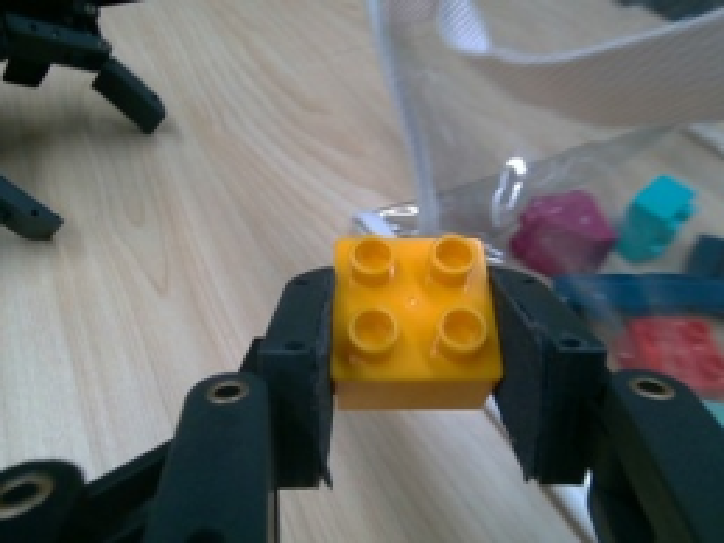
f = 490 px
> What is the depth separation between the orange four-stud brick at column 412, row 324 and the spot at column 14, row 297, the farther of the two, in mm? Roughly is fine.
122
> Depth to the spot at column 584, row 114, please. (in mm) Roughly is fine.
118
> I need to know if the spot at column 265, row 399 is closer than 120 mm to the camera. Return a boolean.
True
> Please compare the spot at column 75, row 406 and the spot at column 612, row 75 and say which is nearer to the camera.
spot at column 612, row 75
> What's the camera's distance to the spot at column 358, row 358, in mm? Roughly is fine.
93
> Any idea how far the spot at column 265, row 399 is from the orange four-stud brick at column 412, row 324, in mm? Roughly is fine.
39
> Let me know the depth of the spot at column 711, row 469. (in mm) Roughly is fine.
52
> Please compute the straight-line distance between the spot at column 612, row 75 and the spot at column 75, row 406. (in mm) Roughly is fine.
205
